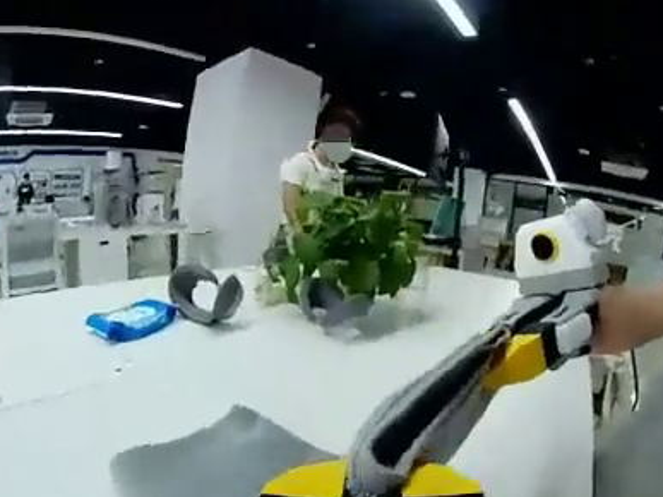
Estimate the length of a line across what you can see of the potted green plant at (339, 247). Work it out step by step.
Actual size: about 35.4 cm
Opposite edges: (269, 249), (418, 245)
Size in the image = sqrt((418 - 269)^2 + (249 - 245)^2) = 149 px
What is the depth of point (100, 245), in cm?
203.4
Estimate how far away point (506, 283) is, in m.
1.63
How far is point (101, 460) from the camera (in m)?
0.24
